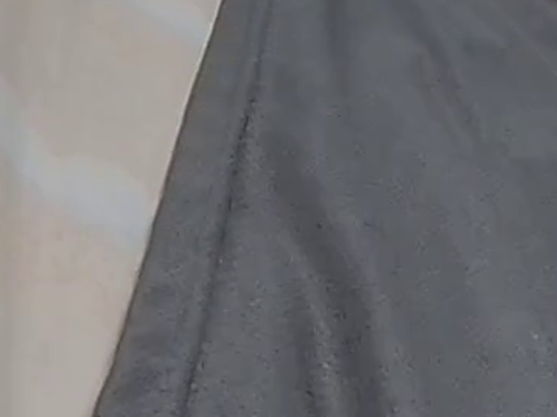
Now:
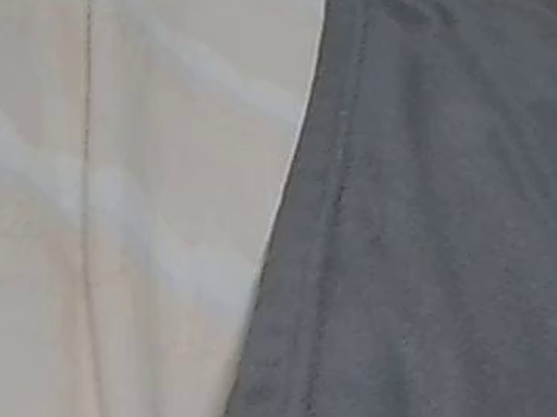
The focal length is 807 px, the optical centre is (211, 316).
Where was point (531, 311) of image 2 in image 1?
[448, 248]
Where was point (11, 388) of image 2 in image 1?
out of view
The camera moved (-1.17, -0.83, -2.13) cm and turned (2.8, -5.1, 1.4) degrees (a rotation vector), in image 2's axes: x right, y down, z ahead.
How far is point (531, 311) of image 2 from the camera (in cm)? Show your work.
Same point in image 1: (448, 248)
Lens distortion: too large to triangulate
Depth by eye ≈ 22.3 cm
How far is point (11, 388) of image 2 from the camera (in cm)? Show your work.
Same point in image 1: out of view, so can't triangulate
Depth by eye ≈ 15.5 cm
